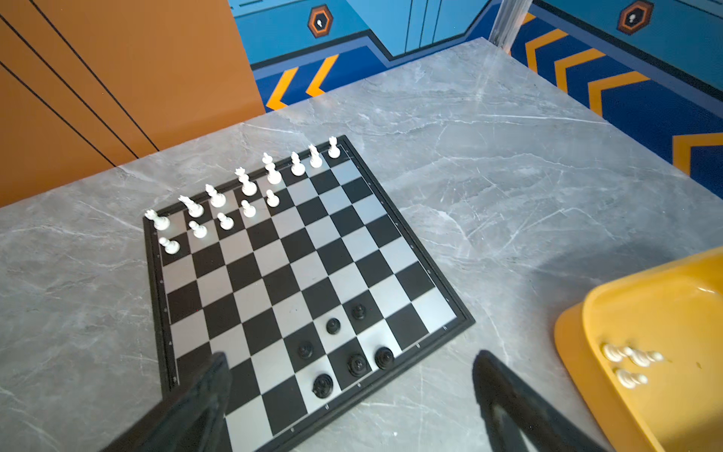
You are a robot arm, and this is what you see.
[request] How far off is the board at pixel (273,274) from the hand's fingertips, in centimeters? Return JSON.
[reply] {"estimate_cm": 23.5}
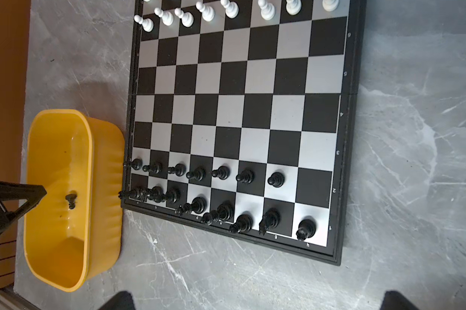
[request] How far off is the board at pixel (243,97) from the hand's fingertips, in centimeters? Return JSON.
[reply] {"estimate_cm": 23.4}
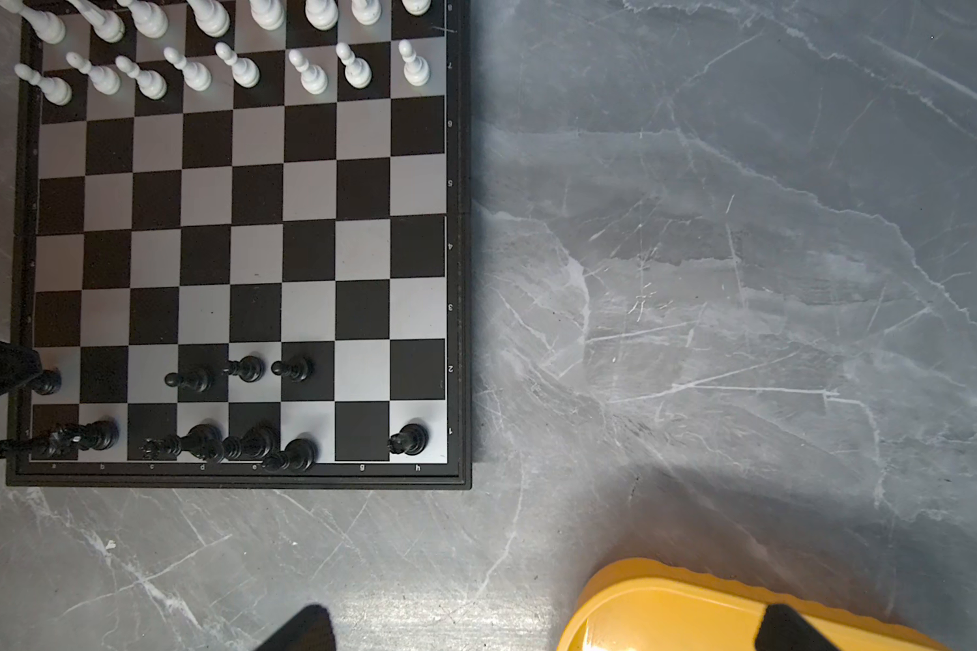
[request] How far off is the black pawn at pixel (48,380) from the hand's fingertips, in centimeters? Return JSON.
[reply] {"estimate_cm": 38.4}
